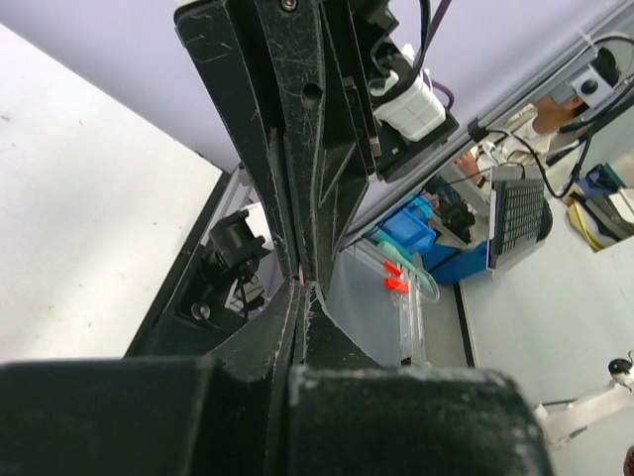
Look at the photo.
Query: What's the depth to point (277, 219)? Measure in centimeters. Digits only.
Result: 15.1
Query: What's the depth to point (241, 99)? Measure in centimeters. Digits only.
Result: 15.1
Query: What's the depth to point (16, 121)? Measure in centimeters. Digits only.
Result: 57.7
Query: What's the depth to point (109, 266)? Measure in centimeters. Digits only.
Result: 55.5
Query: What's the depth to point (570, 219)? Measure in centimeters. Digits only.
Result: 246.9
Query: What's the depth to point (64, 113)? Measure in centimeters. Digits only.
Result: 63.8
